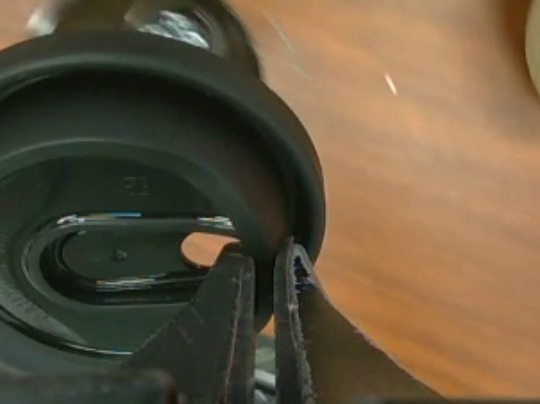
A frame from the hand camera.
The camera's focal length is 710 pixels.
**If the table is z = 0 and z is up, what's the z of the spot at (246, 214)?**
22.8 cm

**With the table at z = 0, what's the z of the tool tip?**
21.5 cm

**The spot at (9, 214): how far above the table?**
22.2 cm

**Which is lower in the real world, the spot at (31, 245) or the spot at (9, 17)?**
the spot at (9, 17)

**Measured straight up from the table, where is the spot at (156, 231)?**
22.1 cm

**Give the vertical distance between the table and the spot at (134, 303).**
21.4 cm

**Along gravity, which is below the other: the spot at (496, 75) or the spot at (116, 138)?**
the spot at (496, 75)

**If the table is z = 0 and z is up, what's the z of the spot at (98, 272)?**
21.3 cm

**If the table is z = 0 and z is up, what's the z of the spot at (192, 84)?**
22.0 cm

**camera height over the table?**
34.9 cm

